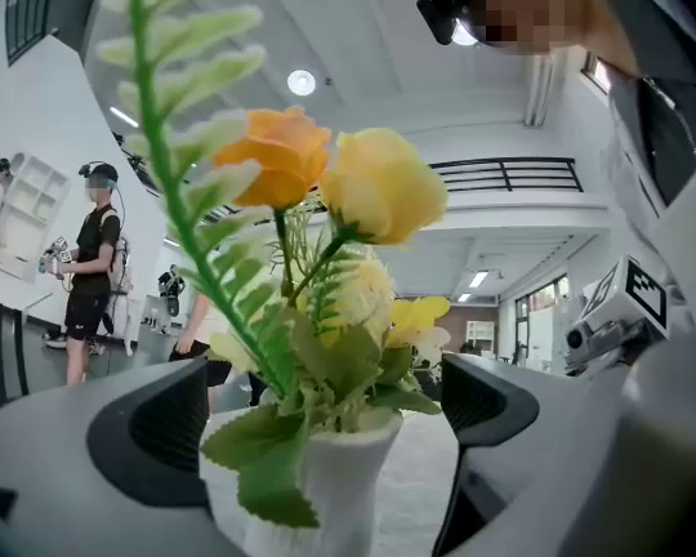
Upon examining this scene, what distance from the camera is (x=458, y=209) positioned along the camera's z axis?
241.5cm

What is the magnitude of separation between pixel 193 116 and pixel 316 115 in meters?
3.787

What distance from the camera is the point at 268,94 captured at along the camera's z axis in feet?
11.764

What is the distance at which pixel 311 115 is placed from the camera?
4.274m

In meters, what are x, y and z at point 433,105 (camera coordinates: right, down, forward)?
(1.957, -3.703, 3.162)

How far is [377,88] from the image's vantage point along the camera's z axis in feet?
11.339

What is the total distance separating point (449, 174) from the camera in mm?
2860

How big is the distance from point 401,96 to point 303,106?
2556mm

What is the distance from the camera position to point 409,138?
3519mm

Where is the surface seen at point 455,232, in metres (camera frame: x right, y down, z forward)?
(1.506, -0.618, 2.511)

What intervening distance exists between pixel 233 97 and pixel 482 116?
608.3cm

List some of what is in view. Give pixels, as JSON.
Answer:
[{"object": "white vase", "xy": [329, 497]}]

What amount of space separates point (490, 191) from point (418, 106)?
2645 millimetres

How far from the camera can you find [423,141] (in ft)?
11.117

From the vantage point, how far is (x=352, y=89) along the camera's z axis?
11.617ft
